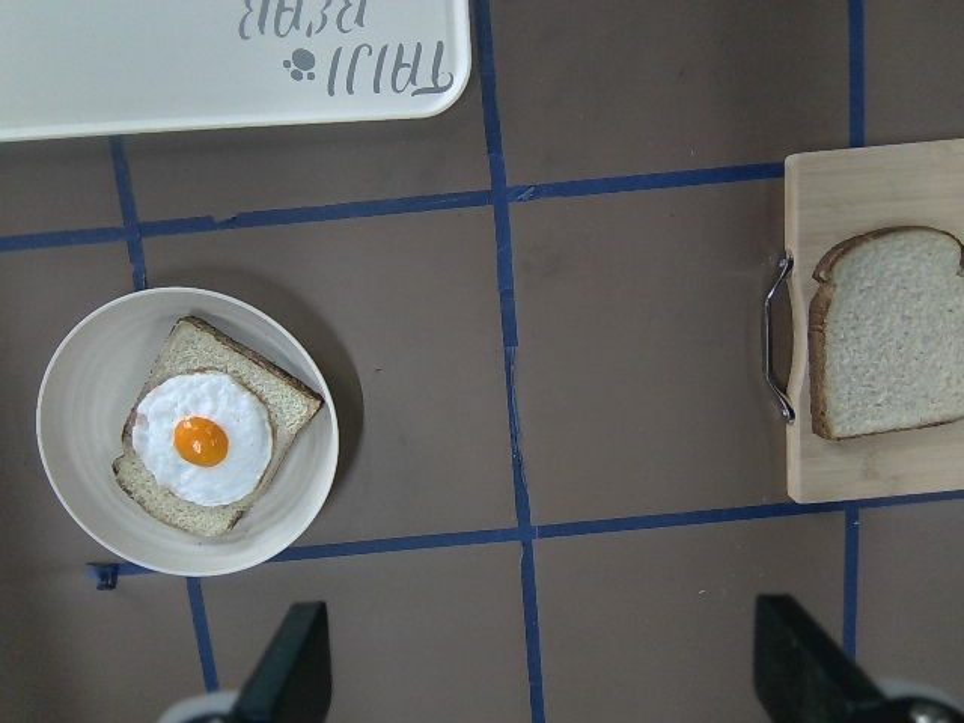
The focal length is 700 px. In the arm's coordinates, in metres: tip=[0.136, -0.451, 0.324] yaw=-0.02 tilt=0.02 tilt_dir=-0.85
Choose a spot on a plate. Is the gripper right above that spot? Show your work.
Plate: at (95, 375)
Going straight down, the gripper lands at: (498, 387)
Error right in the picture ≈ -0.272 m
Error up in the picture ≈ 0.017 m
Picture right, in the arm's axes = (cos(yaw), sin(yaw)) = (cos(-0.02), sin(-0.02)) = (1.000, -0.020)
Picture up, in the arm's axes = (-sin(yaw), cos(yaw)) = (0.020, 1.000)
Move = error right × picture right + error up × picture up = -0.272 × (1.000, -0.020) + 0.017 × (0.020, 1.000) = (-0.272, 0.022) m
New position = tip + move = (0.136, -0.451) + (-0.272, 0.022) = (-0.136, -0.429) m
Distance to move = √((-0.272)² + 0.022²) = 0.273 m
Lined up (within 0.02 m)? 0.273 ≥ 0.02, so no
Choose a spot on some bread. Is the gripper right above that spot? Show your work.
Bread: at (196, 347)
Going straight down, the gripper lands at: (498, 387)
Error right in the picture ≈ -0.197 m
Error up in the picture ≈ 0.035 m
Picture right, in the arm's axes = (cos(yaw), sin(yaw)) = (cos(-0.02), sin(-0.02)) = (1.000, -0.020)
Picture up, in the arm's axes = (-sin(yaw), cos(yaw)) = (0.020, 1.000)
Move = error right × picture right + error up × picture up = -0.197 × (1.000, -0.020) + 0.035 × (0.020, 1.000) = (-0.196, 0.039) m
New position = tip + move = (0.136, -0.451) + (-0.196, 0.039) = (-0.060, -0.412) m
Distance to move = √((-0.196)² + 0.039²) = 0.200 m
Lined up (within 0.02 m)? 0.200 ≥ 0.02, so no
